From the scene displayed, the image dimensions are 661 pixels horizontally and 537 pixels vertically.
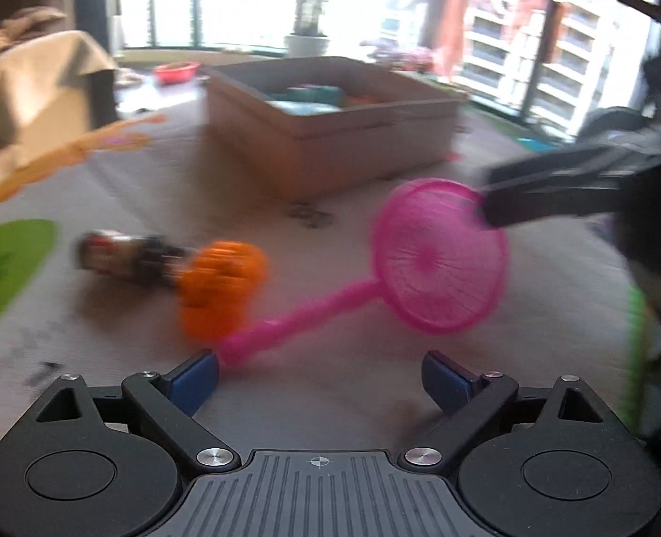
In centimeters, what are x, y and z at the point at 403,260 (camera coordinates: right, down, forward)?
(3.4, -0.4, 16.1)

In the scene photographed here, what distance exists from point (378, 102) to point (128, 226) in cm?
29.7

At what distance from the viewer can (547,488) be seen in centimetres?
4.6

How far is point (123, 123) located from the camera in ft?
1.09

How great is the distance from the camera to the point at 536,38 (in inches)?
56.32

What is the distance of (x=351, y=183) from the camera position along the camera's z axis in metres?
0.27

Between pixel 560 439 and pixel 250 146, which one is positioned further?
pixel 250 146

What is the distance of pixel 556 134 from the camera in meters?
1.60

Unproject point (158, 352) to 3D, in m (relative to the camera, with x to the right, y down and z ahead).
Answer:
(-0.081, 0.040, 0.149)

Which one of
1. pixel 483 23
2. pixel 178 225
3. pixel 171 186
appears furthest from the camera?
pixel 483 23

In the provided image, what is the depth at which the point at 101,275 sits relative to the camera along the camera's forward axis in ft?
0.59

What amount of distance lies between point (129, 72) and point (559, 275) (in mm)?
3400

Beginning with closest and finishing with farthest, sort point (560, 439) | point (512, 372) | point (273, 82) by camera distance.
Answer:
1. point (560, 439)
2. point (512, 372)
3. point (273, 82)

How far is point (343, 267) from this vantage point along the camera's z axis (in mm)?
208

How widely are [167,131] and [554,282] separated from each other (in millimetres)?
382

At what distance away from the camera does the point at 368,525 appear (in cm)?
4.4

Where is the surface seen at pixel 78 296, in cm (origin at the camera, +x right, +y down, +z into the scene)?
(-14.4, 1.6, 16.5)

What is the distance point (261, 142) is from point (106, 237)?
0.14m

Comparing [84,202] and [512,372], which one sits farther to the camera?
[84,202]

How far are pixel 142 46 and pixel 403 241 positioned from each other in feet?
12.42

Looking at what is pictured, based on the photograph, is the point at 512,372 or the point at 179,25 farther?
the point at 179,25

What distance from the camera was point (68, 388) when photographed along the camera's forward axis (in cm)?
7.1

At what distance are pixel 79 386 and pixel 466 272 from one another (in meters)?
0.16
